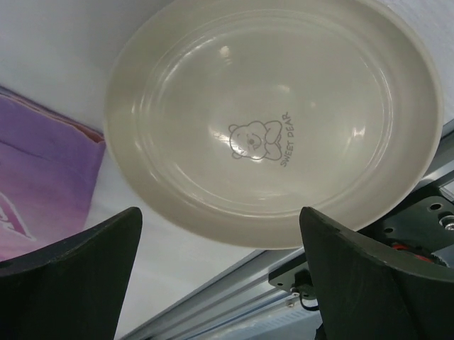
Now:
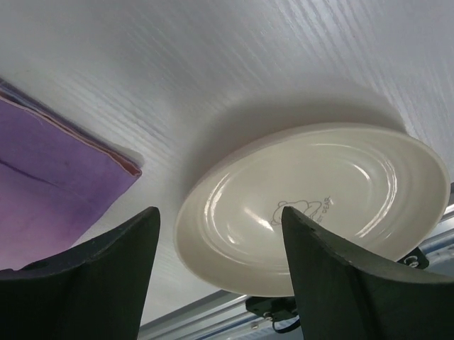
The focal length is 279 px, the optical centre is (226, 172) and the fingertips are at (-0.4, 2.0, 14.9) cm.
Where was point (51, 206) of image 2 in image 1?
[58, 180]
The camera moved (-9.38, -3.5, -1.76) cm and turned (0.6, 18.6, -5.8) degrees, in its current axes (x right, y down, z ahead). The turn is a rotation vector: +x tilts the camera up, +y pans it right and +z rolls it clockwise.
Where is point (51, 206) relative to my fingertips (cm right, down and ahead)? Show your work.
Same point in image 1: (58, 180)
Lens distortion: small
Without the rotation = (58, 180) rotated by (-0.6, -18.6, 5.8) degrees = (-102, 158)
Parallax in x = -102 - 51 = -153 px
Pixels from centre = -102 - 226 = -328 px
Depth = (focal length * move right - pixels from centre * move ahead) / parallax = (279 * (-9.38) - (-328) * (-1.76)) / (-153) = (-2617.02 - 577.28) / (-153) = -3194.3 / (-153) = 20.9 cm
Right of the camera: about -13.3 cm
Down from the camera: about 2.6 cm
From the fingertips = (right, down, depth) - fingertips = (-13.3, 2.6, 20.9) - (-0.4, 2.0, 14.9) = (-12.9, 0.6, 6.0) cm
Is that point where the fingertips would close? no
